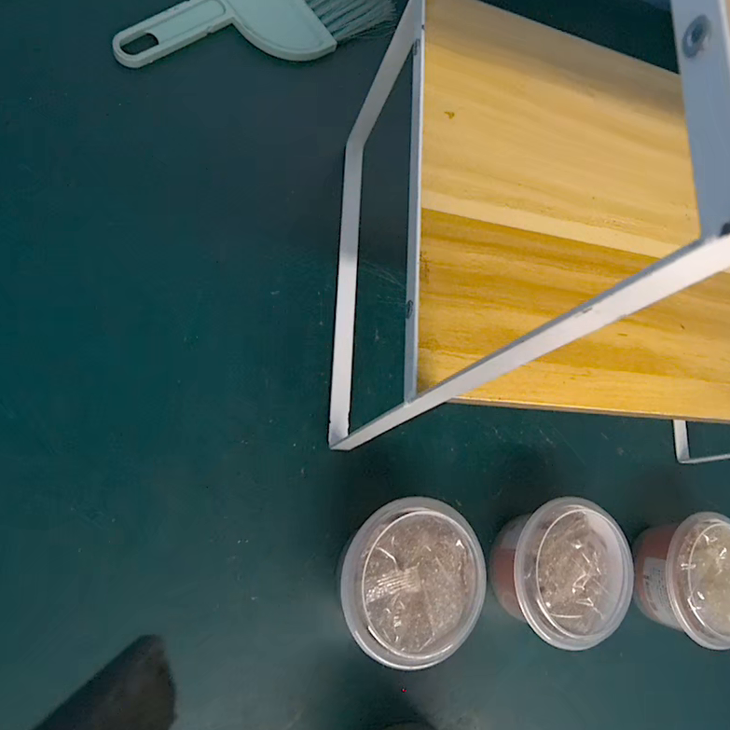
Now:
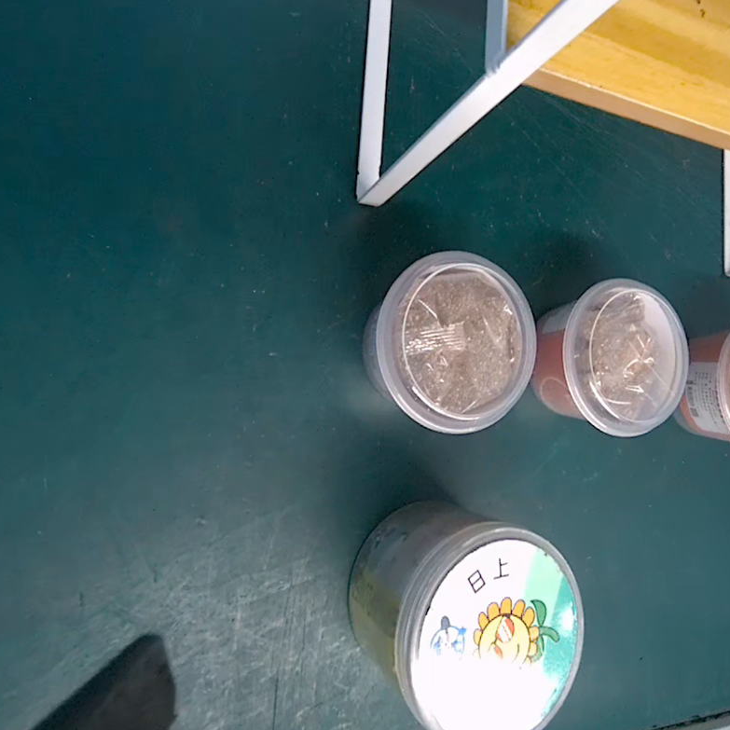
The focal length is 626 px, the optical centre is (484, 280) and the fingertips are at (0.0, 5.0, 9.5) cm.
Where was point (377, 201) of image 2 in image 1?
[347, 447]
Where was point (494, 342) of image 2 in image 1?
[447, 578]
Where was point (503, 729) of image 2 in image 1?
out of view
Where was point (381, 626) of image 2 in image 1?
out of view
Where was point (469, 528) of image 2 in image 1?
out of view
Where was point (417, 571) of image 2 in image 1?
out of view
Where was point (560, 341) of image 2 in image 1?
[512, 561]
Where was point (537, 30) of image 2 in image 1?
[433, 391]
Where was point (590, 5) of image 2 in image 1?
[484, 372]
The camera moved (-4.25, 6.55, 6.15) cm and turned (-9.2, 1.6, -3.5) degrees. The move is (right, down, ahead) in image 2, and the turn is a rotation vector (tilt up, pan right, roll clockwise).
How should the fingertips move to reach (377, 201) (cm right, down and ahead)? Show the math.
In image 1: (347, 447)
Lens distortion: small, but non-square pixels can throw off triangulation
Estimated depth ≈ 32.9 cm
Right of the camera ≈ -5.6 cm
Down from the camera ≈ -3.9 cm
From the fingertips = (right, down, depth) - fingertips = (-5.6, -3.9, 32.9) - (0.0, 5.0, 9.5) = (-5.6, -8.9, 23.4) cm
Would closing now pinch that exact spot? no
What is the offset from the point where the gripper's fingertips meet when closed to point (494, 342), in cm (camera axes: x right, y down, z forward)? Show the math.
In image 1: (447, 578)
Lens distortion: small, but non-square pixels can throw off triangulation
Estimated depth ≈ 29.5 cm
Right of the camera ≈ 0.5 cm
Down from the camera ≈ 2.7 cm
From the fingertips = (right, down, depth) - fingertips = (0.5, 2.7, 29.5) - (0.0, 5.0, 9.5) = (0.5, -2.3, 20.0) cm
Would closing now pinch that exact spot? no
